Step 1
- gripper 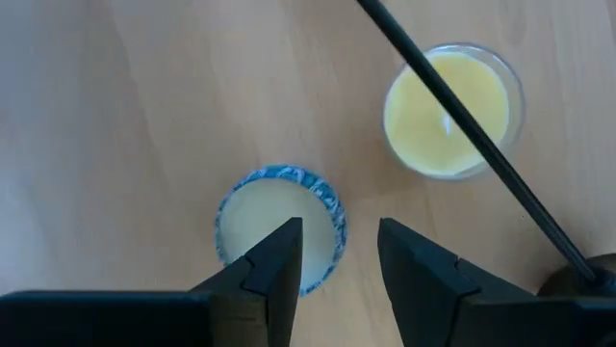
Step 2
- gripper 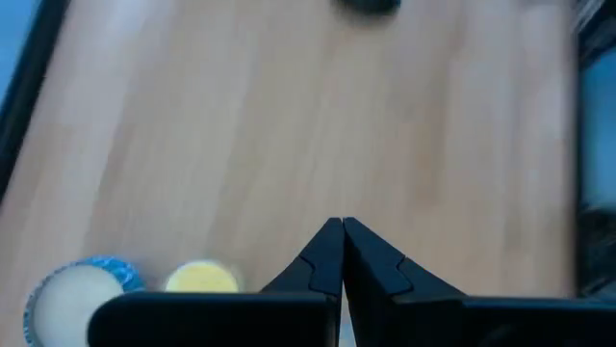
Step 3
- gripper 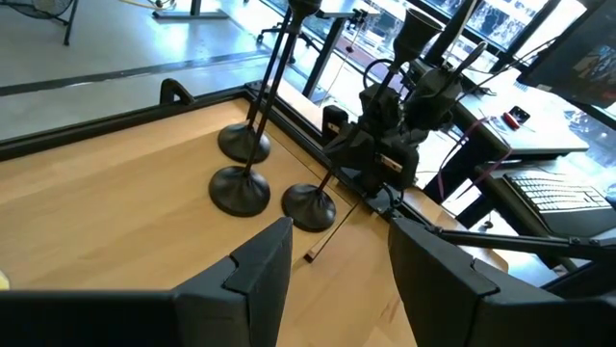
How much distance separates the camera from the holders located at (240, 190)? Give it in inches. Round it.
13
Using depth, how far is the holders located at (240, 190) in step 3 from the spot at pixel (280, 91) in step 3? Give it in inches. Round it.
22
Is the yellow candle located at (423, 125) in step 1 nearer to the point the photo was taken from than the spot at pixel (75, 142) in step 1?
yes
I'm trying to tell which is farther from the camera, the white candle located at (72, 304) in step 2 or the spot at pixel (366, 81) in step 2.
spot at pixel (366, 81) in step 2
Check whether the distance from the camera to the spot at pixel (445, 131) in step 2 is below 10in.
no
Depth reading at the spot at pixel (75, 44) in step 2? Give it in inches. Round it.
15
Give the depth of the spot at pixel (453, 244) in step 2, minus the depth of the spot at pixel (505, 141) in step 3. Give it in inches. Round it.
-17
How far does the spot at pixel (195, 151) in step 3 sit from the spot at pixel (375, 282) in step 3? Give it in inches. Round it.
14
